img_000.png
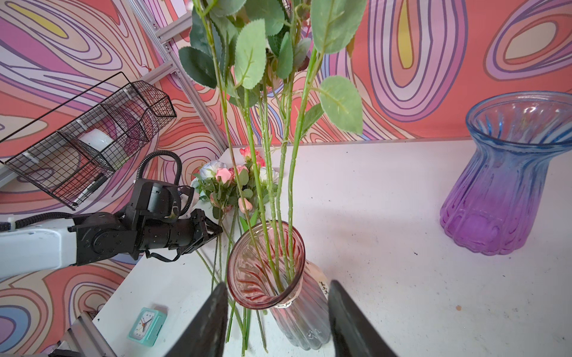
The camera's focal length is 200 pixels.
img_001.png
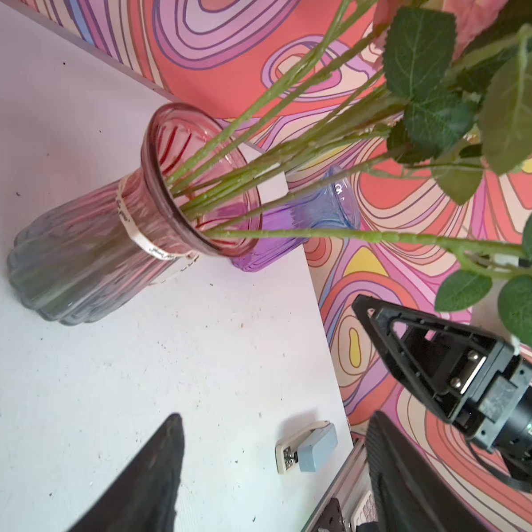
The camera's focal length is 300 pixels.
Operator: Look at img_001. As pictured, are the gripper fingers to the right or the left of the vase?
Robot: right
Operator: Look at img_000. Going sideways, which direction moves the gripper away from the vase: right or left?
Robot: left
